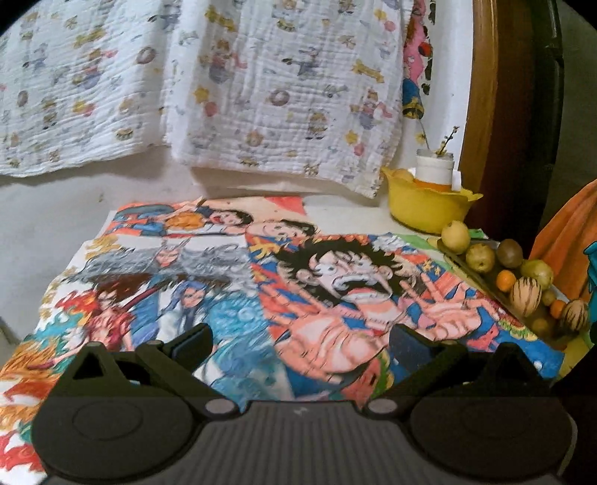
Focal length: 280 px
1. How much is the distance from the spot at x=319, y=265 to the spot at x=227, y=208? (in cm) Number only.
24.5
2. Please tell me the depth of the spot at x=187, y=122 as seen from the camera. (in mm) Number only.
380
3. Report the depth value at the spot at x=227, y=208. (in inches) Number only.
19.9
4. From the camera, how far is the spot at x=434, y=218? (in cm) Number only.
47.1
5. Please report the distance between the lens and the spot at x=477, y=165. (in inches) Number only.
20.3
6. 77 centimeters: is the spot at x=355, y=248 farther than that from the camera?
no
